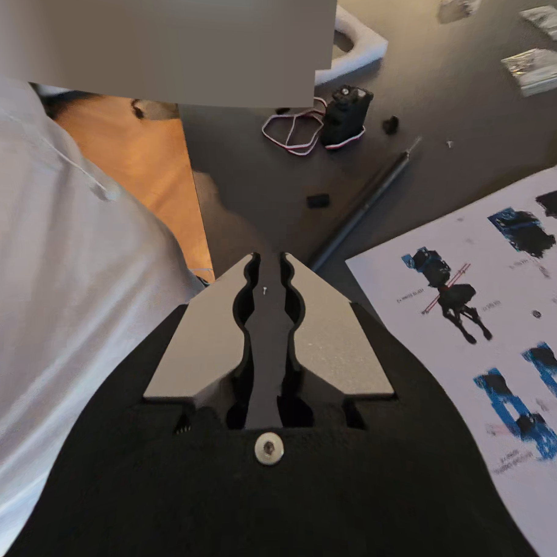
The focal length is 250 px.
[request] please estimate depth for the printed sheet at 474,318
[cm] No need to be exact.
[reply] 18 cm
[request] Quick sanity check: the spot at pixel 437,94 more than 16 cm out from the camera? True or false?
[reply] true
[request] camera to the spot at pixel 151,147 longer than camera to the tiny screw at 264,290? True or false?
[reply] true
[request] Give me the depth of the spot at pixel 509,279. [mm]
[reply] 188 mm
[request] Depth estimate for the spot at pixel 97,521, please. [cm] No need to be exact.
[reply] 4 cm
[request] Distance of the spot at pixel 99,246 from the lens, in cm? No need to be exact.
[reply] 15 cm
